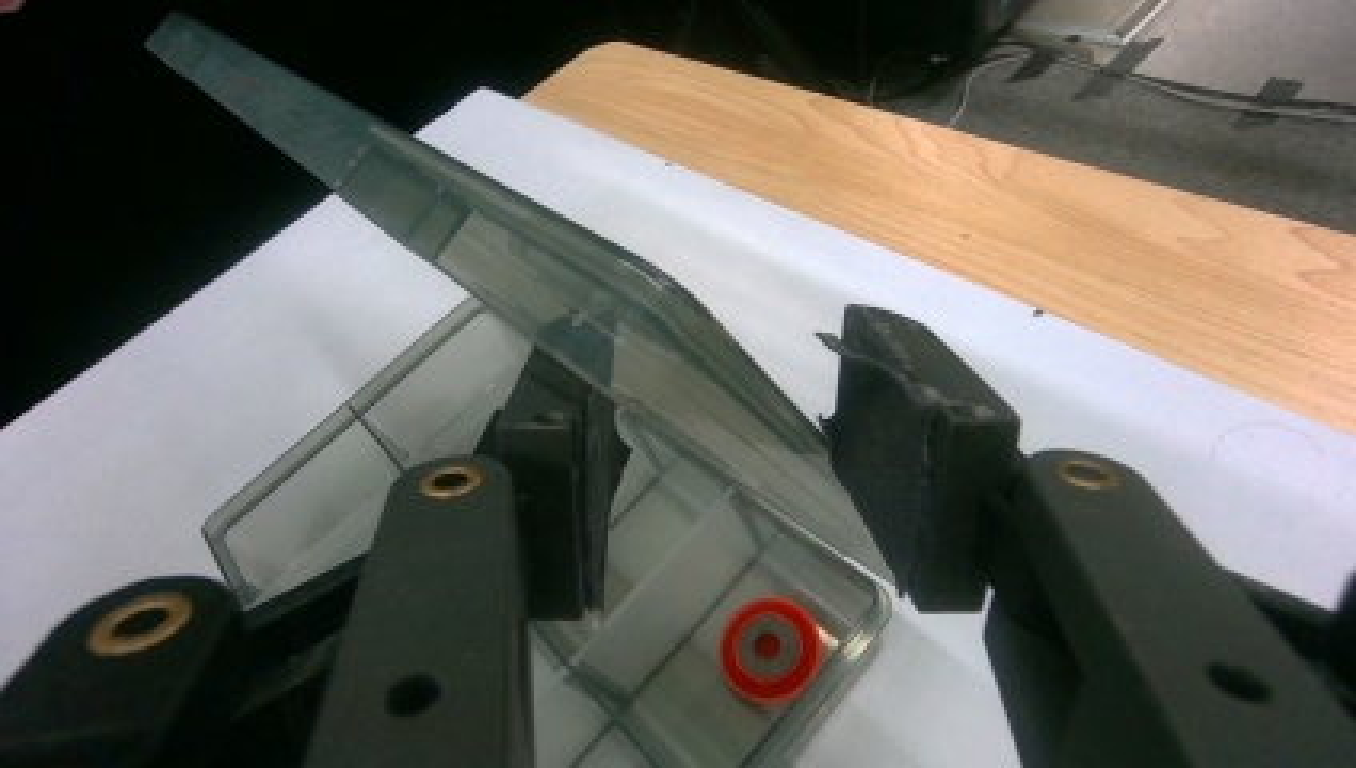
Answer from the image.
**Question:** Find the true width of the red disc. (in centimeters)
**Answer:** roughly 2.8cm

